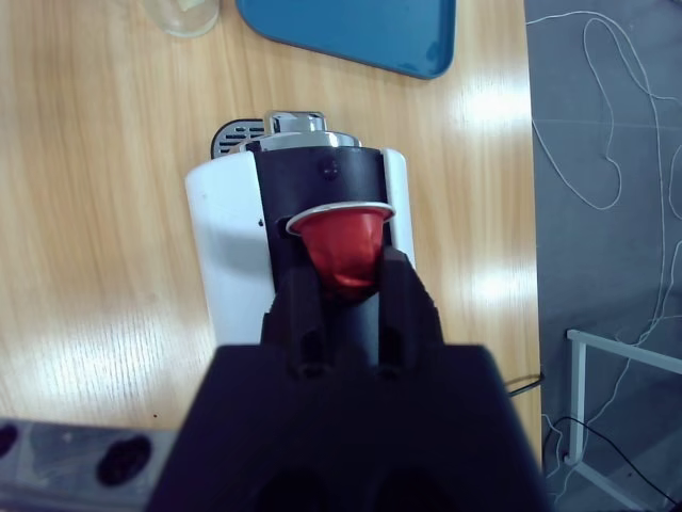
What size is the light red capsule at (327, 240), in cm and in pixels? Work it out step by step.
Actual size ≈ 3.4 cm
Edges: (287, 231), (380, 254)
Size in pixels = √((380 - 287)² + (254 - 231)²) = 96 px
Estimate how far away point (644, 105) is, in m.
1.673
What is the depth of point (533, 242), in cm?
44.8
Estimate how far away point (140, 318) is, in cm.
28.7
